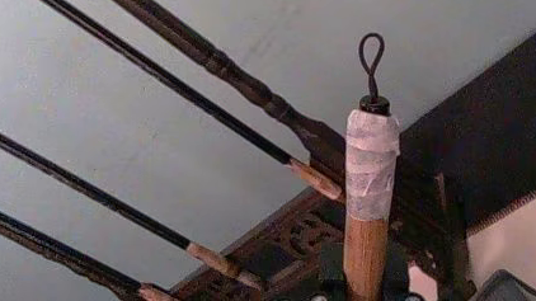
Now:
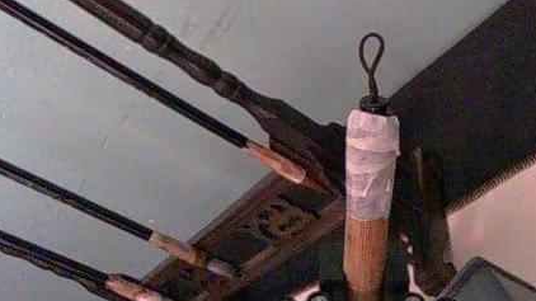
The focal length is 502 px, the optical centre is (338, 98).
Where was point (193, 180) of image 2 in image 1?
[215, 199]
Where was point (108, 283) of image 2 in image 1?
[140, 291]
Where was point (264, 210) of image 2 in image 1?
[297, 224]
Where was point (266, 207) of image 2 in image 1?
[298, 222]
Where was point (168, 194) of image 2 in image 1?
[190, 212]
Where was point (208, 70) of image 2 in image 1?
[261, 92]
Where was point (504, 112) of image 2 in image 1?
[522, 141]
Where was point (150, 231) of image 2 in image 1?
[188, 241]
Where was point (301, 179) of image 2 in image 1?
[337, 196]
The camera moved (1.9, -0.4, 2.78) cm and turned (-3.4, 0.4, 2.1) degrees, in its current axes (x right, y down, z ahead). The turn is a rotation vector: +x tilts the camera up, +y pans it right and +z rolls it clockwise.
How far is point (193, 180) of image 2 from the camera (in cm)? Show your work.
In image 1: (215, 199)
Lens distortion: small
With the camera's turn undone = (215, 199) rotated by (3.4, -0.4, -2.1) degrees = (216, 173)
Shift in x = 216 − 193 = 23 px
Pixels from centre = 216 − 338 = -122 px
Depth = (focal length × move right − pixels from centre × move ahead) ÷ shift = (502 × 1.9 − (-122) × 2.78) ÷ 23 = (953.8 − (-339.16)) ÷ 23 = 1292.96 ÷ 23 = 56.2 cm
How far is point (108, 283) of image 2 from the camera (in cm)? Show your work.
In image 1: (140, 291)
Lens distortion: small
With the camera's turn undone = (140, 291) rotated by (3.4, -0.4, -2.1) degrees = (147, 265)
Shift in x = 147 − 108 = 39 px
Pixels from centre = 147 − 338 = -191 px
Depth = (focal length × move right − pixels from centre × move ahead) ÷ shift = (502 × 1.9 − (-191) × 2.78) ÷ 39 = (953.8 − (-530.98)) ÷ 39 = 1484.78 ÷ 39 = 38.1 cm
